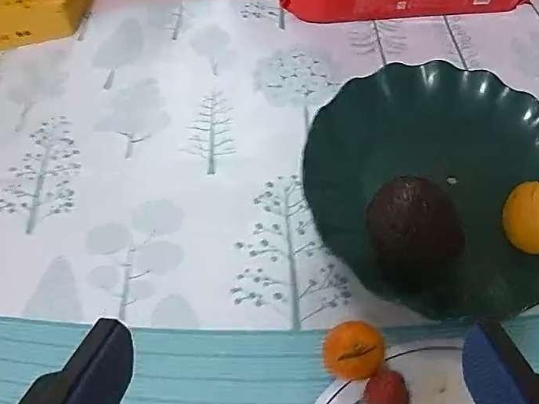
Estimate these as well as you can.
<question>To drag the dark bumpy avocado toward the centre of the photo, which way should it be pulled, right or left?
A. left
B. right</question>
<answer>A</answer>
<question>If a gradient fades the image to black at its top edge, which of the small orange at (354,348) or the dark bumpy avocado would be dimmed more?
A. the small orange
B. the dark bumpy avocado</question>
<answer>B</answer>
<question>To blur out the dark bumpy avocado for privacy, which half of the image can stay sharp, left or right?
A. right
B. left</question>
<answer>B</answer>
